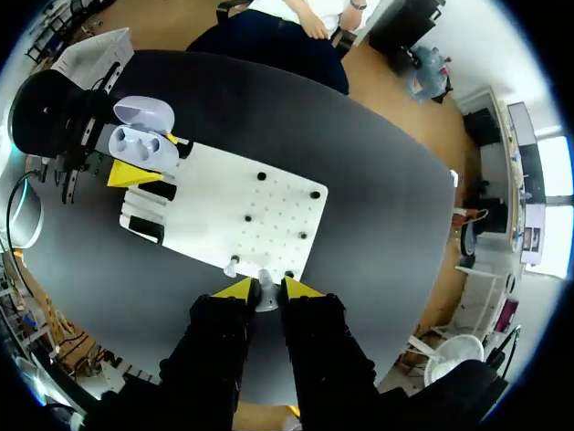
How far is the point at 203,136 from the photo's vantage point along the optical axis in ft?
0.821

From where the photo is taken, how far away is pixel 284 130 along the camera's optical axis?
275 mm

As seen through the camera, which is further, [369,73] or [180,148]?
[369,73]

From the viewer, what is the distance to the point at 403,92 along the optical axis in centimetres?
124.7

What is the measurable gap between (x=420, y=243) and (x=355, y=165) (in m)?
0.228

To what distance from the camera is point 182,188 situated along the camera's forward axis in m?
0.240

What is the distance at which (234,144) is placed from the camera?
0.854 feet

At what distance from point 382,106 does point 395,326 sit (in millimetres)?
1468

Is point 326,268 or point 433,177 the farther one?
point 433,177

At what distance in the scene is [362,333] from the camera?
318mm

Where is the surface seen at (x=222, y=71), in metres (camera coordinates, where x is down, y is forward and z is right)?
(-0.248, 0.251, -0.108)

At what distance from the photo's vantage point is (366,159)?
30.6 centimetres

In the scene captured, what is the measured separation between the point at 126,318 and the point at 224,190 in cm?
30.7

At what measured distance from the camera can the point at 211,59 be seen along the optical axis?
0.246 meters

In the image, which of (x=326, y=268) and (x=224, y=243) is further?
(x=326, y=268)

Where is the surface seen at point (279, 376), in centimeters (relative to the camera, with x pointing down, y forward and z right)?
(32.2, 28.6, -0.8)

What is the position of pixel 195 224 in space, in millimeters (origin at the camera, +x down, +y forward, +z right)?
(13, 246, -125)

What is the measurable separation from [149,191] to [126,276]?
0.157 meters

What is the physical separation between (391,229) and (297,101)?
280mm

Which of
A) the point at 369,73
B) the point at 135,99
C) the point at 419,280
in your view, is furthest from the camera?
the point at 369,73

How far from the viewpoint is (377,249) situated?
315 mm

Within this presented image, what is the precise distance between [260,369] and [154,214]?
1.082 feet

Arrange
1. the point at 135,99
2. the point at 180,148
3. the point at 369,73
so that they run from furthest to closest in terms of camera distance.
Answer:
the point at 369,73 → the point at 180,148 → the point at 135,99
